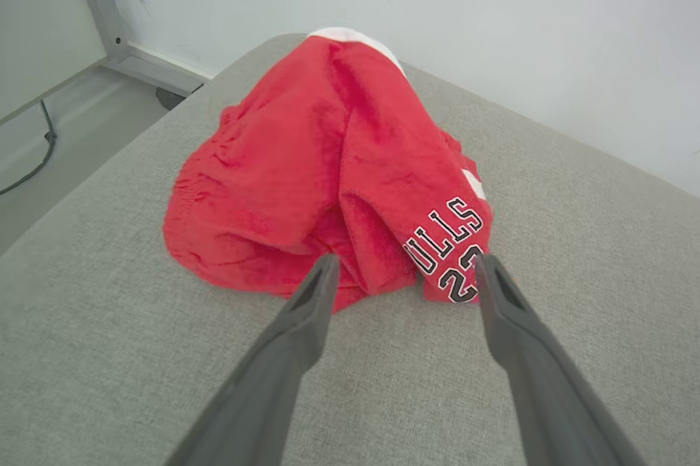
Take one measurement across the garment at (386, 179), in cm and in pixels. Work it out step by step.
True span ≈ 16.3 cm
Opposite edges: (206, 140), (488, 202)
Span in pixels = √((488 − 206)² + (202 − 140)²) = 289 px
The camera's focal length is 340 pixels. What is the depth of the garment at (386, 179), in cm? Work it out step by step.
Distance = focal length × true span ÷ span in pixels = 340 × 16.3 ÷ 289 = 19.2 cm
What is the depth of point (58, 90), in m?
0.608
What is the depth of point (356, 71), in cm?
18.8
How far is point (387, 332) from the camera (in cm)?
21.4
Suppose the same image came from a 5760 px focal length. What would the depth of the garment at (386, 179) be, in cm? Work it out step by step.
Distance = focal length × true span ÷ span in pixels = 5760 × 16.3 ÷ 289 = 324.9 cm
